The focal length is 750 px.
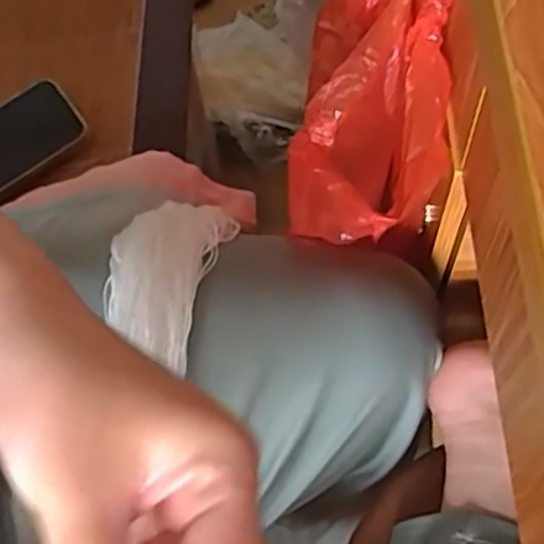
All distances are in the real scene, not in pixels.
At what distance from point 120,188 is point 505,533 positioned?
1.105 feet

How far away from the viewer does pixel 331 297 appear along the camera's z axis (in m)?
0.42

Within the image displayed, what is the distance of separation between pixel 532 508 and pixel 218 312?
20.6 cm

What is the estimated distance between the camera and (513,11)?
22.1cm

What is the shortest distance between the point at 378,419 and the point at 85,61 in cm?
41.6

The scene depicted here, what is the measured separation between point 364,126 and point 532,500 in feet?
0.72

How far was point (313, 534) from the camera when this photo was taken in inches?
22.29

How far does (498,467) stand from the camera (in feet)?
1.33

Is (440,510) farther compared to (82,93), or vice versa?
(82,93)

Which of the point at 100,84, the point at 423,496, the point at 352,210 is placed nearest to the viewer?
the point at 352,210

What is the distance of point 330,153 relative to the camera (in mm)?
412

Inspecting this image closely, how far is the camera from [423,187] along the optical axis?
406 millimetres

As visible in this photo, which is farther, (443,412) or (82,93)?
(82,93)

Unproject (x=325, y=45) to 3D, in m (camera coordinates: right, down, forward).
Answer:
(0.045, -0.187, 0.625)

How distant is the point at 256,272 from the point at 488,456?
168mm

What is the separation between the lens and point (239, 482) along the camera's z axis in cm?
21.8

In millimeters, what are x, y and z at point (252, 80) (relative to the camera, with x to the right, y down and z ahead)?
(-24, -252, 1005)

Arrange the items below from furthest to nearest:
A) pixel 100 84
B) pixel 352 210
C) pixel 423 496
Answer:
pixel 100 84
pixel 423 496
pixel 352 210

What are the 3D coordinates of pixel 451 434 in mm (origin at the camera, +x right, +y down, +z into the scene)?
(106, 96, 434)

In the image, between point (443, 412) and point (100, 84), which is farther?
point (100, 84)

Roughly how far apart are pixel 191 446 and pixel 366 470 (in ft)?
0.93

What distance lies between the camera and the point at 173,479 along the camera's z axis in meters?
0.22

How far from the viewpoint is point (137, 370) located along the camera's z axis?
23.6 centimetres
